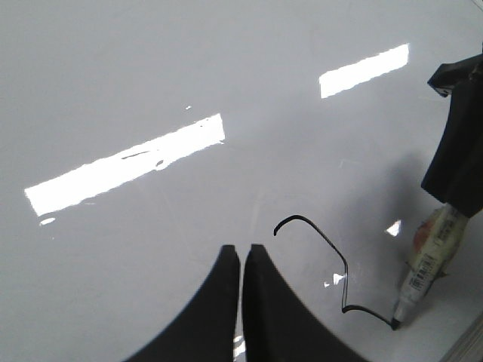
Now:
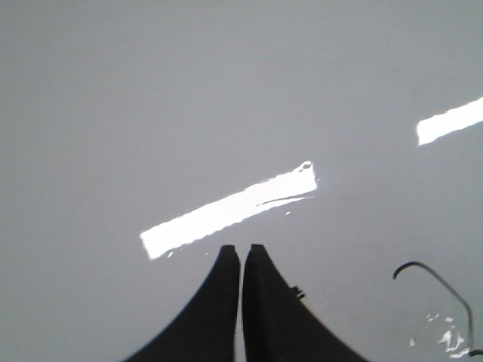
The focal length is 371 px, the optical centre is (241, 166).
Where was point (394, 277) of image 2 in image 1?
[275, 233]
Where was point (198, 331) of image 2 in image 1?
on the gripper
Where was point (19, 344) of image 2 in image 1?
out of view
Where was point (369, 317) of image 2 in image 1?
hidden
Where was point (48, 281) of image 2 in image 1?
out of view
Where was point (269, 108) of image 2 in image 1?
[146, 38]
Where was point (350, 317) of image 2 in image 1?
hidden
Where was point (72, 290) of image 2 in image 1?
out of view
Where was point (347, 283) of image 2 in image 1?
[224, 243]
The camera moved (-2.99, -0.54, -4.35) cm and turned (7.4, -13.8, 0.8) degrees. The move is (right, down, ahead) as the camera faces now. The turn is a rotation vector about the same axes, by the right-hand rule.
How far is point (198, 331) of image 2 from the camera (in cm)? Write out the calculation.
Same point in image 1: it moves with the camera, so can't triangulate
Depth by eye ≈ 6.9 cm
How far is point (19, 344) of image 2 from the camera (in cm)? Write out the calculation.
Same point in image 1: out of view, so can't triangulate
Depth by eye ≈ 22.7 cm
